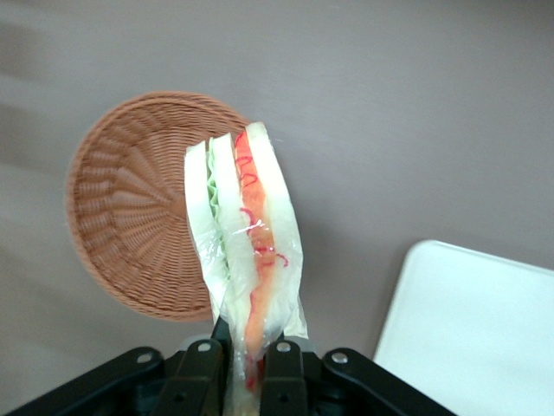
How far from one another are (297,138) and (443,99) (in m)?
0.194

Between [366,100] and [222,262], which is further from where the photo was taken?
[366,100]

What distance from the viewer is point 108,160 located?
453mm

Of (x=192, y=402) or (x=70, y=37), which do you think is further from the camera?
(x=70, y=37)

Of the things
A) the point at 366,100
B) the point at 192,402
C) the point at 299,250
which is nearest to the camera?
the point at 192,402

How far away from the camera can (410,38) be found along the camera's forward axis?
0.423 m

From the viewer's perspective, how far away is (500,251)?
44.6 cm

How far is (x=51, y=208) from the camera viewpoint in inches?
19.55

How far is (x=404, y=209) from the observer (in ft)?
1.478

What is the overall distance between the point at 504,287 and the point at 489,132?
207 millimetres

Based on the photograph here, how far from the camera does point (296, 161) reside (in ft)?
1.494

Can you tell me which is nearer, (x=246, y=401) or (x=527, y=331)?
(x=246, y=401)

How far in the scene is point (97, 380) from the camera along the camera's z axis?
9.8 centimetres

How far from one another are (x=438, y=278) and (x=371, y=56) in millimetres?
307

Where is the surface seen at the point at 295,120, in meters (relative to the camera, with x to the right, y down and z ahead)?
(0.022, -0.123, 0.448)

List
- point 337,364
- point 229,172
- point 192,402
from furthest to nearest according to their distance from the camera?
point 229,172 > point 337,364 > point 192,402

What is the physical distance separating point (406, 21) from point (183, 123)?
314mm

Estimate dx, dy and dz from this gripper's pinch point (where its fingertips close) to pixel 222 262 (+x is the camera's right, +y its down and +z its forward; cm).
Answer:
(-1.4, -2.9, -0.7)

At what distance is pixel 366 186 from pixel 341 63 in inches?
6.44

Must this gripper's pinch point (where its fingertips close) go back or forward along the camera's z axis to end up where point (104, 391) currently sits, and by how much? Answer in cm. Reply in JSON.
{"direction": "back", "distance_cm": 7.0}

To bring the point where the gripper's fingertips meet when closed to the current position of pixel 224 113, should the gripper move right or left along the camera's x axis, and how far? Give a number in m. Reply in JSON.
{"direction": "left", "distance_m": 0.053}

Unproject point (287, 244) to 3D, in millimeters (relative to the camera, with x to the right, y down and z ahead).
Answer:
(4, 15, 154)

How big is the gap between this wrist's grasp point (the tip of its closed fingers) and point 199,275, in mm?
328

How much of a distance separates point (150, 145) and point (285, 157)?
185 millimetres

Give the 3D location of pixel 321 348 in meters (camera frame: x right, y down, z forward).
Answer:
(0.061, 0.198, 0.487)

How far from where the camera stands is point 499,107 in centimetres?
42.4

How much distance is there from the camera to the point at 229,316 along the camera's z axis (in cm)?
13.8
